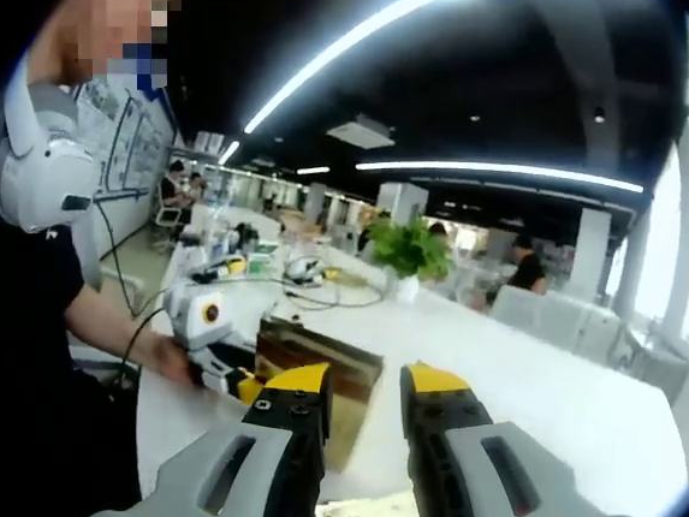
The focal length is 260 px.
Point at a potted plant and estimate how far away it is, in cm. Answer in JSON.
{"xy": [413, 256], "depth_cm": 92.9}
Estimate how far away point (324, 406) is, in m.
0.081
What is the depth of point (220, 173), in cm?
466.9
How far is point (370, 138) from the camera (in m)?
3.875
